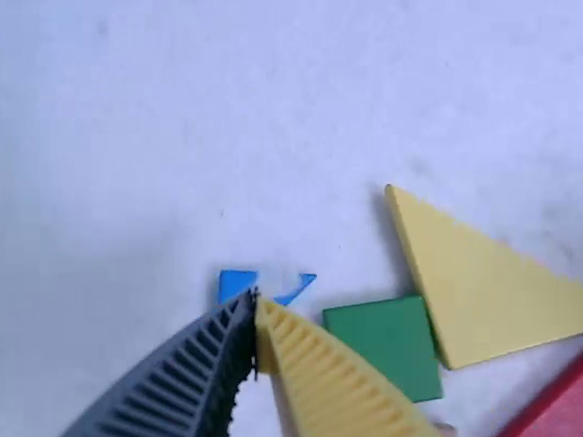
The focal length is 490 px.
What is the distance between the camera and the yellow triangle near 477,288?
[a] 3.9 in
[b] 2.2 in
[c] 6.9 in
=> [c]
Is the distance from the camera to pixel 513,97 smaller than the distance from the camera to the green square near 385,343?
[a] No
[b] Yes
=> [a]
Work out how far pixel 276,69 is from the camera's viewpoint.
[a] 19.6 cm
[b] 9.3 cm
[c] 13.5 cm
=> [a]
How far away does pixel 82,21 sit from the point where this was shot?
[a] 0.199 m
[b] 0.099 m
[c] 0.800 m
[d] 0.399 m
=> [a]
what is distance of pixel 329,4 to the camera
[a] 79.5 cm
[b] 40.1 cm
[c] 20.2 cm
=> [c]
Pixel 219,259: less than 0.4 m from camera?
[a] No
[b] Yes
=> [b]
